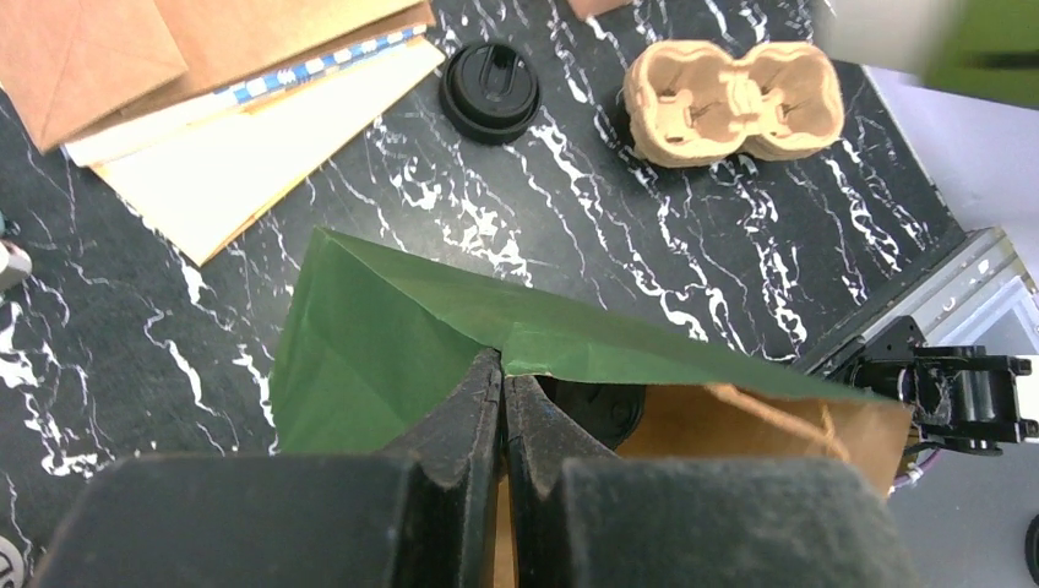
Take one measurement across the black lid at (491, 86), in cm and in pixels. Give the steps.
True size ≈ 8.5 cm
Edges: (471, 139), (508, 46)
Apparent size = √((508 − 471)² + (139 − 46)²) = 100 px
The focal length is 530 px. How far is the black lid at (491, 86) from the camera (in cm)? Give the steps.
Distance from the camera = focal length × true size / apparent size = 530 × 8.5 / 100 = 45.0 cm
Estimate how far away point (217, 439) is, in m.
0.385
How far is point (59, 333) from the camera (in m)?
0.367
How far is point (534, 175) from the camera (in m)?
0.480
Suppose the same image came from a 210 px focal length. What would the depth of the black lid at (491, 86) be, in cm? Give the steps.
Distance from the camera = focal length × true size / apparent size = 210 × 8.5 / 100 = 17.9 cm
